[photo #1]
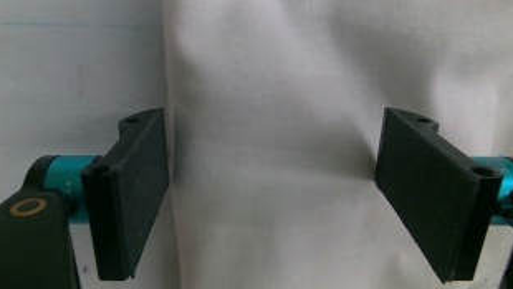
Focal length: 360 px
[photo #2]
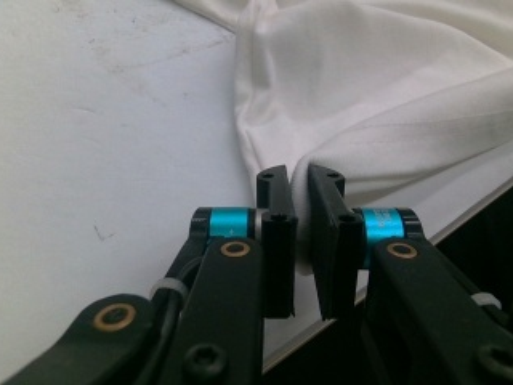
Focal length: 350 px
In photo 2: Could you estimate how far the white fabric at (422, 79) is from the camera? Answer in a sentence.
It's 18.0cm away.
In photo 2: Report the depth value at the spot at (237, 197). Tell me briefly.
13.3cm.
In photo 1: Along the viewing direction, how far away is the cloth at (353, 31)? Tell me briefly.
Somewhere near 10.2cm.
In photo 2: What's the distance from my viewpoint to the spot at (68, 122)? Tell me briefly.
Around 14.6cm.
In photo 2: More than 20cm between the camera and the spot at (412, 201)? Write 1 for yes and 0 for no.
0
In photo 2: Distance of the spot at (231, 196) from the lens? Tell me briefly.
Approximately 13.3cm.
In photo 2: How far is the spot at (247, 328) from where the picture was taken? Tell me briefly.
Around 5.3cm.
